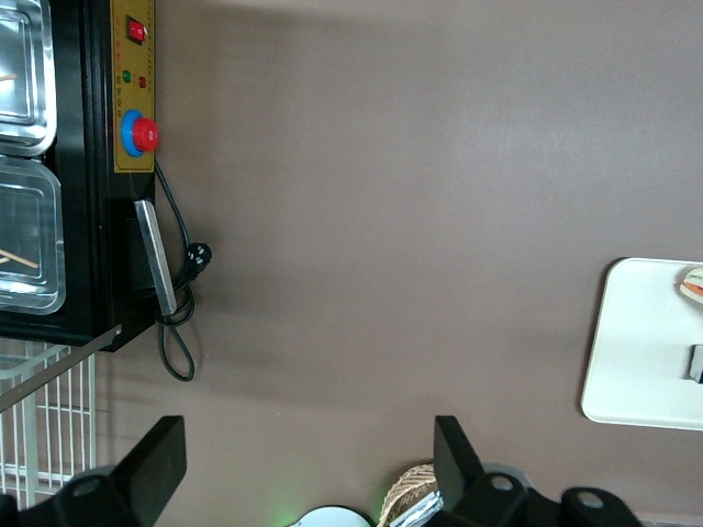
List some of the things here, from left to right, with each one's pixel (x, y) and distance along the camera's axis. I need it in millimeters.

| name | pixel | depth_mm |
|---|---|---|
| clear plastic container | [32, 262] | 492 |
| white wire basket | [47, 438] | 698 |
| wicker basket | [419, 482] | 631 |
| white tray | [646, 332] | 604 |

